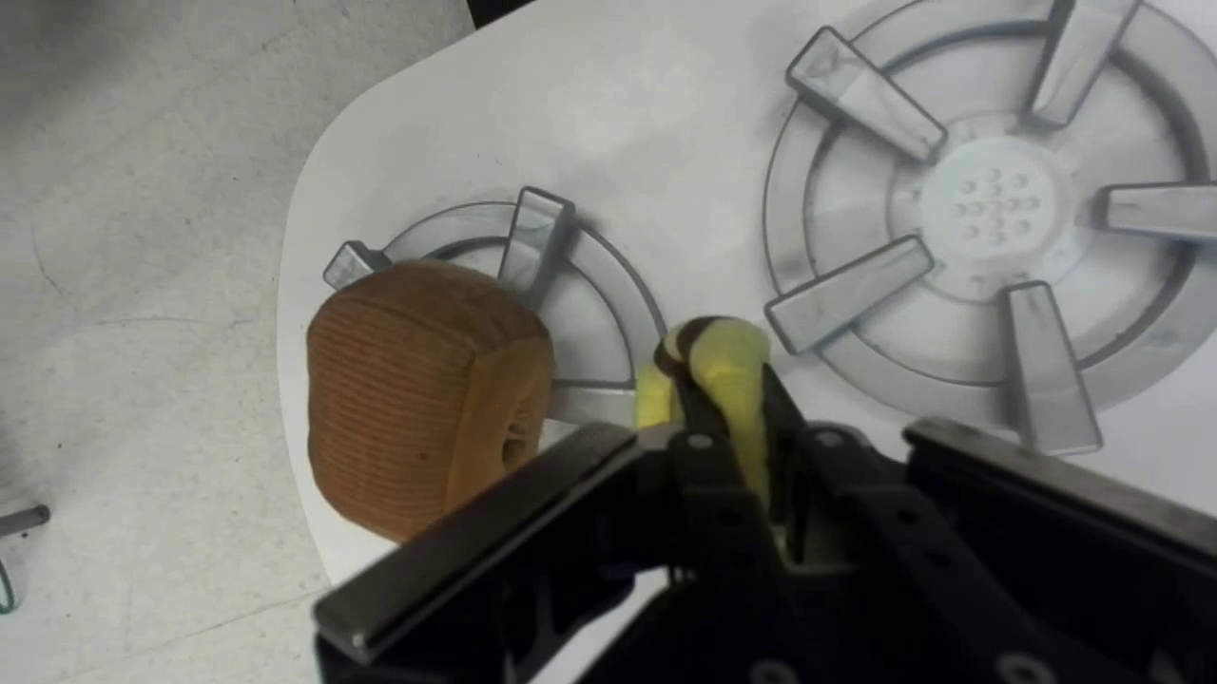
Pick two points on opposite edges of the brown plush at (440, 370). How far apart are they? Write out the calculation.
Actual size ≈ 7.4 cm
Edge pixels: (309, 457), (531, 311)
Size in pixels = √((531 − 309)² + (457 − 311)²) = 266 px
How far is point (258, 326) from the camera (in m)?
0.83
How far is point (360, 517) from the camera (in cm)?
19.0
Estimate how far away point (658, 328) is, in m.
0.24
